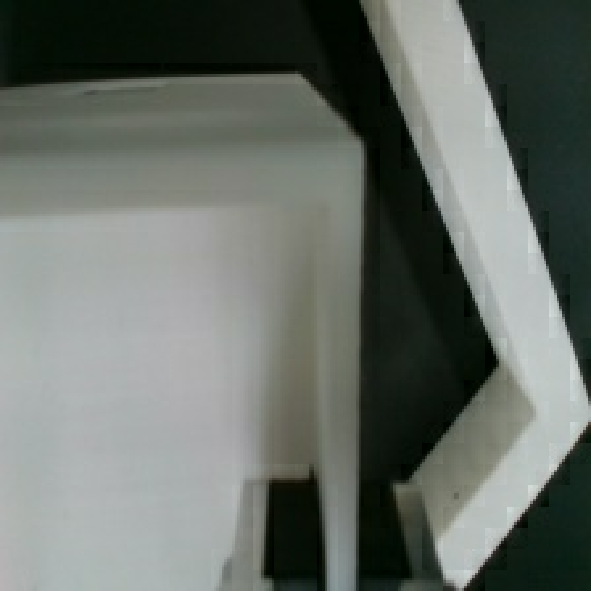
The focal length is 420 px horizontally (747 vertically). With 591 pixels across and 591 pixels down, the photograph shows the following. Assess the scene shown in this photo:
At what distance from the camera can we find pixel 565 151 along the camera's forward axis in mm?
188

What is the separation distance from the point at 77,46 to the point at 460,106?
0.471 feet

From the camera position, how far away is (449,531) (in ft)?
0.584

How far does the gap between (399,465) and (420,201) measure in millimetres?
74

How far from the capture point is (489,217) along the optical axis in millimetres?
157

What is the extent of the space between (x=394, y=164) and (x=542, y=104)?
2.62 inches

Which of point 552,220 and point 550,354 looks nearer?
point 550,354

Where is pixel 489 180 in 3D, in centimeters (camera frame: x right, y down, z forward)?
(7.0, -2.3, 15.5)

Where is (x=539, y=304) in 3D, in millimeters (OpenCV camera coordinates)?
(95, 3, 165)

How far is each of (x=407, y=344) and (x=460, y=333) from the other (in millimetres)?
26

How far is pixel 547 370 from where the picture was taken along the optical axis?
0.561ft

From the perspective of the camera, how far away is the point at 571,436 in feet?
0.584

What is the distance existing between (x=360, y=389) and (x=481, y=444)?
0.180ft

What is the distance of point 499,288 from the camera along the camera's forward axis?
6.39 inches

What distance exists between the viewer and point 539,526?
0.733 feet

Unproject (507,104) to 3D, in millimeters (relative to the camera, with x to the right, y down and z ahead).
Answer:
(90, -45, 181)

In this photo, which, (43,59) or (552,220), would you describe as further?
(552,220)

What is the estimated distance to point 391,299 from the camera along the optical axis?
192 millimetres

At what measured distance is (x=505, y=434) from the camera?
180 mm

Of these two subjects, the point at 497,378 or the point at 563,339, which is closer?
the point at 563,339

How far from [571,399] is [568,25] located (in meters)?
0.090
